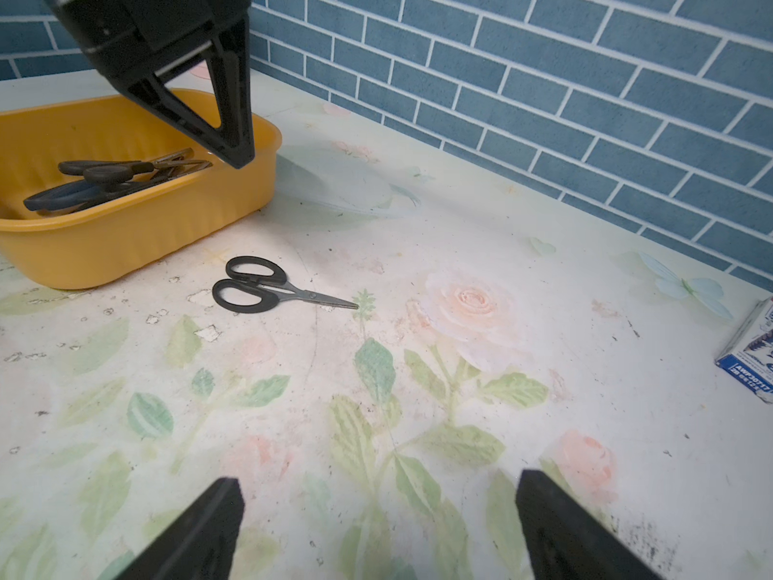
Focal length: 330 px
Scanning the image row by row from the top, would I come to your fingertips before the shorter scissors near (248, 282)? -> No.
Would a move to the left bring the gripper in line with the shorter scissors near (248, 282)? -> yes
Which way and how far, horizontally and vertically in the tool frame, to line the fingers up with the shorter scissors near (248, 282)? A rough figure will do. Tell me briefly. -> You'd move 108 millimetres left and 25 millimetres down.
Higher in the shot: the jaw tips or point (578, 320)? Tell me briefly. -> In the shot, point (578, 320) appears higher than the jaw tips.
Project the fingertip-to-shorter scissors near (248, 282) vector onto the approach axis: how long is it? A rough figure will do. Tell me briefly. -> 195 millimetres along the approach axis.
